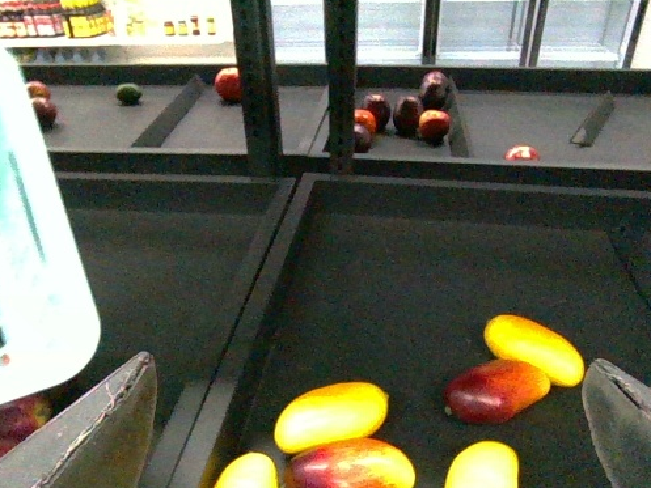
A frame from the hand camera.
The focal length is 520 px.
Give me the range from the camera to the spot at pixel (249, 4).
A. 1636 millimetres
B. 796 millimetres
B
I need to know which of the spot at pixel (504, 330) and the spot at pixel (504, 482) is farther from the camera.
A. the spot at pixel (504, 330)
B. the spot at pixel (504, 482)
A
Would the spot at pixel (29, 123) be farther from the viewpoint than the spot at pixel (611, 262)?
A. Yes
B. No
B
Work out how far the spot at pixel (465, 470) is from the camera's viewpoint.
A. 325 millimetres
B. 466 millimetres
B
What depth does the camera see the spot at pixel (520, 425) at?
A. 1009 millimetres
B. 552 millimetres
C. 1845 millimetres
B
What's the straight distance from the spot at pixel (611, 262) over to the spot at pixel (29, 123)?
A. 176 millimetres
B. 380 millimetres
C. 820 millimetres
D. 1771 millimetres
C
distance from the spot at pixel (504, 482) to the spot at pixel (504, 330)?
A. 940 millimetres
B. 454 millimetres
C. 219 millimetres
C
